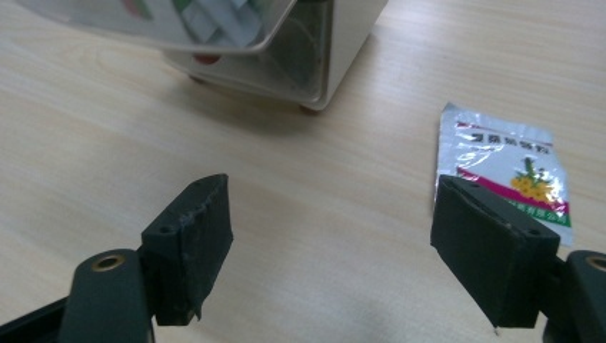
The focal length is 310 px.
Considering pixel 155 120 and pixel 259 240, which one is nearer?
pixel 259 240

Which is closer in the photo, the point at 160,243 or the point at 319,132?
the point at 160,243

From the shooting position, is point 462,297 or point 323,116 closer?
point 462,297

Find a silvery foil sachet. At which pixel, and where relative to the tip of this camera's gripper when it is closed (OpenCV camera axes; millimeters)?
[499, 167], offset (105, -11, 65)

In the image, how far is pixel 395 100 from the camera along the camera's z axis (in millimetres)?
225

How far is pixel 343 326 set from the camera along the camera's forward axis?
13.6 cm

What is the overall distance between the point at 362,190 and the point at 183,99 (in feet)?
0.47

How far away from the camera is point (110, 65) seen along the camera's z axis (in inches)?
9.89

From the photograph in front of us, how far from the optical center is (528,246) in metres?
0.07

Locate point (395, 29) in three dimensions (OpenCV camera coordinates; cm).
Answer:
(8.7, -13.2, 28.6)

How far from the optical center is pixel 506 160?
0.18 metres

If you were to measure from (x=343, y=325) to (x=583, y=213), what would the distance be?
148 millimetres

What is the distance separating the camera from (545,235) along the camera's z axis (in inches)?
2.56

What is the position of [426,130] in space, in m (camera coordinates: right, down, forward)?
(0.084, -0.028, 0.207)

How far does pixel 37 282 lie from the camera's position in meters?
0.15

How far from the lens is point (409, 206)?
0.17 meters

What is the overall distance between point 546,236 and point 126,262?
0.286 feet

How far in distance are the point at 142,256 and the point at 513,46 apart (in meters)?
0.33
